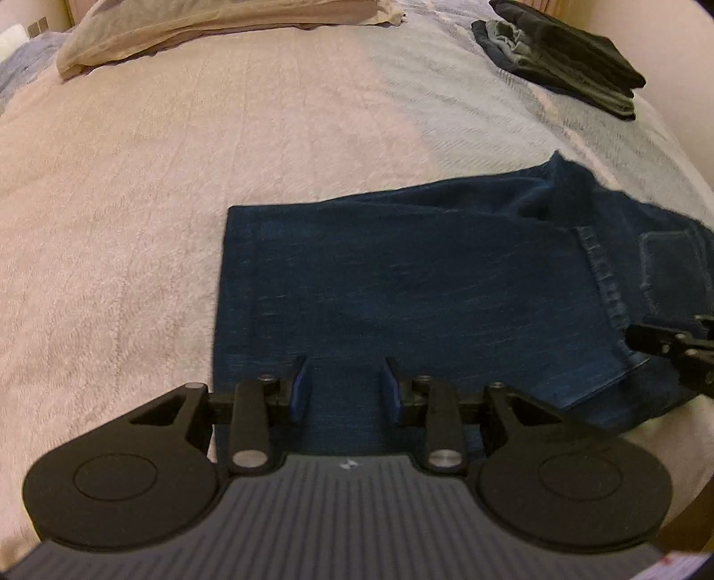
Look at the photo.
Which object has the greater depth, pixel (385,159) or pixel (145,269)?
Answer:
pixel (385,159)
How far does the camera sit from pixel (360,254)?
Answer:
21.2 cm
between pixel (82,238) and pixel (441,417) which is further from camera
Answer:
pixel (82,238)
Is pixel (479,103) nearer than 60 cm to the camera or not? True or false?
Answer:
true
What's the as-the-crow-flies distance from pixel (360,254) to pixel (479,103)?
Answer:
32.3 cm
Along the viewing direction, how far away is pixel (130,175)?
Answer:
27.6 cm
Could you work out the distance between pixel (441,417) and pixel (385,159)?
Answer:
26.4 cm
